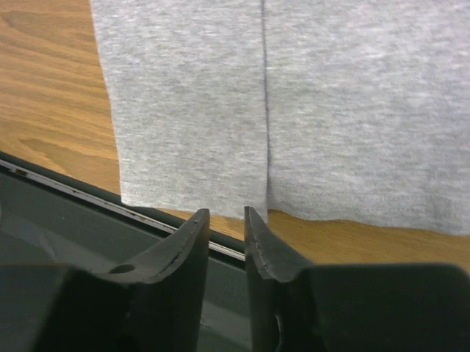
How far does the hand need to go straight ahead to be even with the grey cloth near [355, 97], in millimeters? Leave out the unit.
45

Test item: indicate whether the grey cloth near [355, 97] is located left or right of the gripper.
right

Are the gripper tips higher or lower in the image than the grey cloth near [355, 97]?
lower

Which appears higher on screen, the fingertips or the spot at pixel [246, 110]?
the spot at pixel [246, 110]

